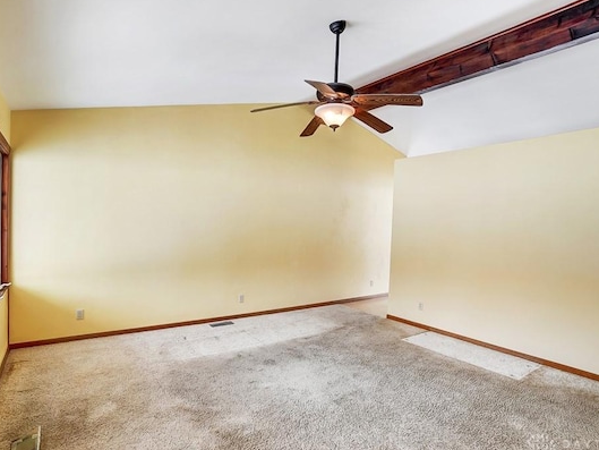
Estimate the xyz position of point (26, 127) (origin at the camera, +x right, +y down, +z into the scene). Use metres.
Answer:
(-2.92, -1.04, 3.76)

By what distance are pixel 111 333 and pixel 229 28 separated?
363cm

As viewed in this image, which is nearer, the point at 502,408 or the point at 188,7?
the point at 188,7

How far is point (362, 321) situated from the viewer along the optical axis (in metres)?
5.25

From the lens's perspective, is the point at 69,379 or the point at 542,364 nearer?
the point at 69,379

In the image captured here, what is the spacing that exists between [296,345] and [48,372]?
8.02ft

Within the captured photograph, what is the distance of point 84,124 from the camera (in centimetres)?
405

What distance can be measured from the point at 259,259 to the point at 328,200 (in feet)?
5.32

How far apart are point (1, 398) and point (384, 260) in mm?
5931

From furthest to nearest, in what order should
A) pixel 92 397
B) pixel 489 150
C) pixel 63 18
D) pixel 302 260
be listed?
pixel 302 260 > pixel 489 150 > pixel 92 397 > pixel 63 18

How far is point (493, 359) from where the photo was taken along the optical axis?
12.9ft

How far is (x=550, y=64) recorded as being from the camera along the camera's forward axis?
353cm

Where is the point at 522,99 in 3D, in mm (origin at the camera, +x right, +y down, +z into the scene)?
(2499, -1412, 4151)

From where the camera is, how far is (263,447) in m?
2.27

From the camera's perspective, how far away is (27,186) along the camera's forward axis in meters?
3.78

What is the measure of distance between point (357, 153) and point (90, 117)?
4.23 m

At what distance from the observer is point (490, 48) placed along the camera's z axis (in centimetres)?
332

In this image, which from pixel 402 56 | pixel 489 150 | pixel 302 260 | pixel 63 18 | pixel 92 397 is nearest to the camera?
pixel 63 18

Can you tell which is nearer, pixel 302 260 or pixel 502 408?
pixel 502 408

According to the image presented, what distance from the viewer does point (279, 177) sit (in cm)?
557

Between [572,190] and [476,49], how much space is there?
5.59 feet

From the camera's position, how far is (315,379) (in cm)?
327

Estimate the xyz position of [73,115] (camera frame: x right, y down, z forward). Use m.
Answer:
(-2.56, -1.24, 3.99)
